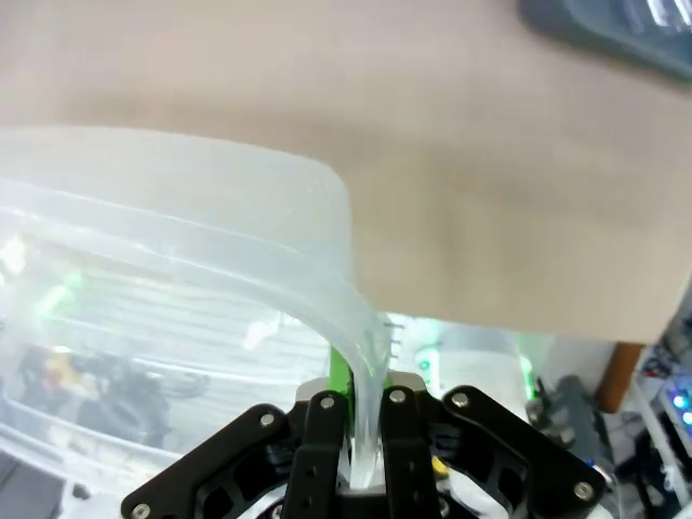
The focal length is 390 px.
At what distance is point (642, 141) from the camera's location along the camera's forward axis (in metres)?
0.28

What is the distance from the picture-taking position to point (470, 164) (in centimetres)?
31.7

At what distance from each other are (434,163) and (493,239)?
0.298 ft

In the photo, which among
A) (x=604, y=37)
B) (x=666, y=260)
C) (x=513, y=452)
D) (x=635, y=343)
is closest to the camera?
(x=513, y=452)

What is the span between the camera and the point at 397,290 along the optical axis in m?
0.38

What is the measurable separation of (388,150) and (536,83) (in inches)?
5.59

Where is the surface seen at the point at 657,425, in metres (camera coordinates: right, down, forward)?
(1.272, 0.644, 1.141)

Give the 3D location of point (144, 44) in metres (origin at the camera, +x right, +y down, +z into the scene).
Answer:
(-0.191, -0.211, 0.295)

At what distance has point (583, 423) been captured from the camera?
1.32 meters

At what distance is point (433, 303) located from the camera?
38.5cm

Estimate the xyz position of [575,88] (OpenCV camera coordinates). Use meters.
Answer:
(0.195, -0.153, 0.270)

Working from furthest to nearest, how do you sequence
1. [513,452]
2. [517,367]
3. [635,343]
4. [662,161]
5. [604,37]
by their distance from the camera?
1. [517,367]
2. [635,343]
3. [662,161]
4. [604,37]
5. [513,452]

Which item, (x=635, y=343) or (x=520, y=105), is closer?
(x=520, y=105)

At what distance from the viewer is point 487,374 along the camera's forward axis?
47.0 cm

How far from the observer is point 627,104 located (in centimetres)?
26.5

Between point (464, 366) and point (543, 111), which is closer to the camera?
point (543, 111)

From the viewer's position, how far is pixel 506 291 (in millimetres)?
369

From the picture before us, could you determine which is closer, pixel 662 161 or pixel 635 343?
pixel 662 161

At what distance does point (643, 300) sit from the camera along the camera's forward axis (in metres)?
0.35

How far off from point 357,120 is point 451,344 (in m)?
0.35

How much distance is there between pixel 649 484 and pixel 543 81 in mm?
2389

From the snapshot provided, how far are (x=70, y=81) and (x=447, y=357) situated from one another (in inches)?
23.08

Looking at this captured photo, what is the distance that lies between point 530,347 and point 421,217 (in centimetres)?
32.8
